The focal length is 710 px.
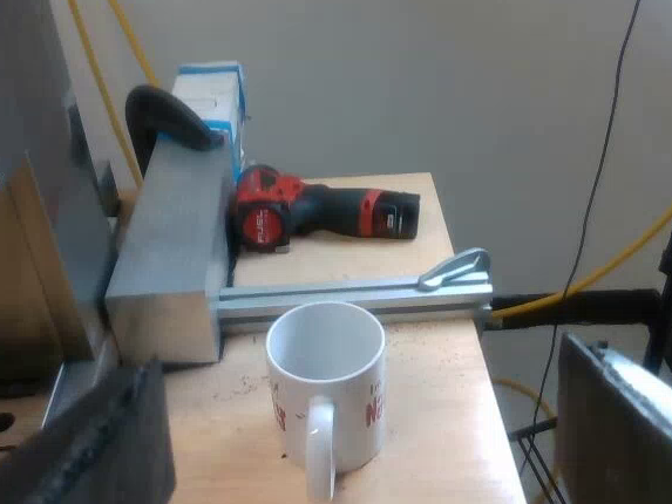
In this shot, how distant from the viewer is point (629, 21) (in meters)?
1.218

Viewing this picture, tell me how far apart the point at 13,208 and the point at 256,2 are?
2.737 feet

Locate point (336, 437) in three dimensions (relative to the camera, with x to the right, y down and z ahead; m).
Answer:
(0.000, 0.123, 0.473)

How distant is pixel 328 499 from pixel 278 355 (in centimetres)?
10.1

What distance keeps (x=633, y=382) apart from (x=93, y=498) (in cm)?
6.8

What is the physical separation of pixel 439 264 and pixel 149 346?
0.255m

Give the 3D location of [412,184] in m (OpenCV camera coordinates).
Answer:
(0.088, -0.078, 0.821)

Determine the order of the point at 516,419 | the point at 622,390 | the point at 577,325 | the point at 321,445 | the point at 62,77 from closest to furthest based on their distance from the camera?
the point at 622,390
the point at 321,445
the point at 62,77
the point at 516,419
the point at 577,325

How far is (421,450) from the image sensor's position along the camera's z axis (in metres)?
0.517

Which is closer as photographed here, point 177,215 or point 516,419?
point 177,215

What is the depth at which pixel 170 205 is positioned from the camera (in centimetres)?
65.8

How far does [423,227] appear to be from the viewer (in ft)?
2.456

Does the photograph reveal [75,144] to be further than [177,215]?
No

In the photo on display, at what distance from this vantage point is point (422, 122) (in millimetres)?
1330

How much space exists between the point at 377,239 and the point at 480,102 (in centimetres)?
66.6

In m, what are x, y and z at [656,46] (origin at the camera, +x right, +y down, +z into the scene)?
(0.552, -0.355, 1.238)

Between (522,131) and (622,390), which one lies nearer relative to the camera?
(622,390)

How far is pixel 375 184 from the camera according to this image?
823 millimetres

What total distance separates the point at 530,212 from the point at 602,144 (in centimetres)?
19.1

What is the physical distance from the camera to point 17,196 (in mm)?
458

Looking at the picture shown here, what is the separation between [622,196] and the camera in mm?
1421

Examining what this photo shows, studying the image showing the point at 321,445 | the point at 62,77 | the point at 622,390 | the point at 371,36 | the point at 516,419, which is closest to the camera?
the point at 622,390

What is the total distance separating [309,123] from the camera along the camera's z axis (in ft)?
4.370
